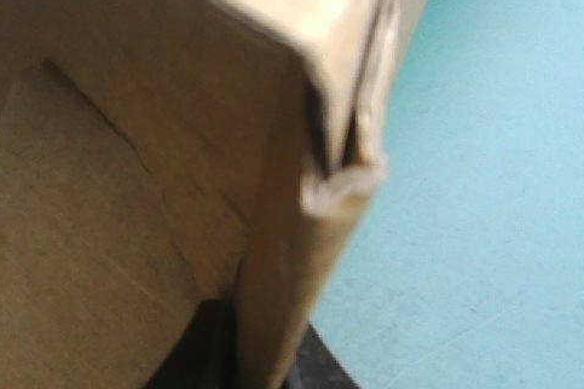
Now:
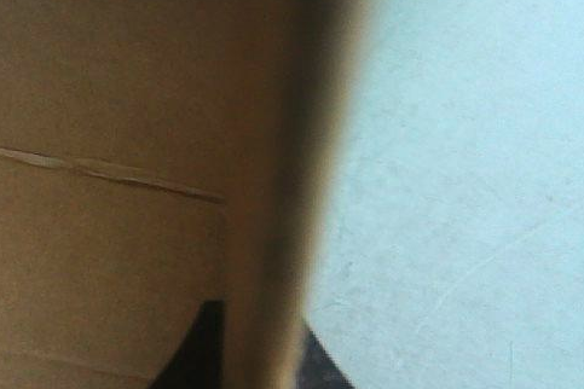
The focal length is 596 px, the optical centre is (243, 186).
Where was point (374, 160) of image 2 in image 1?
[333, 273]
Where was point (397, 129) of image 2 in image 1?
[352, 250]
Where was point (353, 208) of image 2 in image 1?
[316, 312]
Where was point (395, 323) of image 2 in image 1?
out of view
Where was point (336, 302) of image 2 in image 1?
hidden
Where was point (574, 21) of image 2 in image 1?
[494, 169]
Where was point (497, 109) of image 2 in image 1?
[431, 236]
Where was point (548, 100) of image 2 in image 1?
[472, 231]
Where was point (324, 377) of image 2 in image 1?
on the gripper
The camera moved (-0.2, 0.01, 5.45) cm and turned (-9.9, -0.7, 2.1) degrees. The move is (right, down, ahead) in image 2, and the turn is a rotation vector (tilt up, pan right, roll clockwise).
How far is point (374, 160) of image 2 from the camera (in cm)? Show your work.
In image 1: (333, 273)
Lens distortion: small
Corrected for the turn = (333, 273) rotated by (9.9, 0.7, -2.1) degrees = (341, 166)
Shift in x = 341 - 374 = -33 px
Pixels from centre = 341 - 243 = 98 px
Depth = (focal length × move right - pixels from centre × move ahead) / shift = (596 × (-0.2) - 98 × 5.45) / (-33) = (-119.2 - 534.1) / (-33) = -653.3 / (-33) = 19.8 cm
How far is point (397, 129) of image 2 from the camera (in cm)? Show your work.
In image 1: (352, 250)
Lens distortion: small
Corrected for the turn = (352, 250) rotated by (9.9, 0.7, -2.1) degrees = (360, 143)
Shift in x = 360 - 397 = -37 px
Pixels from centre = 360 - 243 = 117 px
Depth = (focal length × move right - pixels from centre × move ahead) / shift = (596 × (-0.2) - 117 × 5.45) / (-37) = (-119.2 - 637.65) / (-37) = -756.85 / (-37) = 20.5 cm
